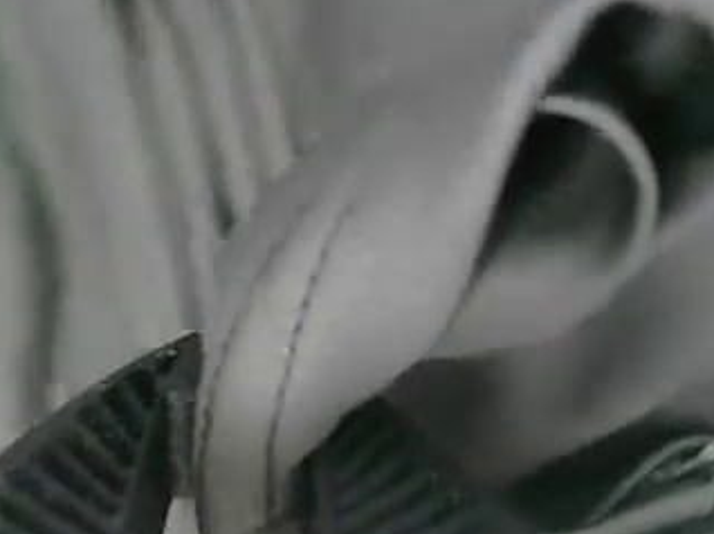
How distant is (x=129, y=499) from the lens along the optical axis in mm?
101

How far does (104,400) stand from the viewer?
0.381 ft

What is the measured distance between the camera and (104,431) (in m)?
0.111

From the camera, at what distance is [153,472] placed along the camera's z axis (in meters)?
0.110

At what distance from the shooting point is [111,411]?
4.52 inches

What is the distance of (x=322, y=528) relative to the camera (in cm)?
10.0

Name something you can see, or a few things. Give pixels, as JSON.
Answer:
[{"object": "olive shirt", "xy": [19, 70]}]

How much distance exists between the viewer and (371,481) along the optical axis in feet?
0.350
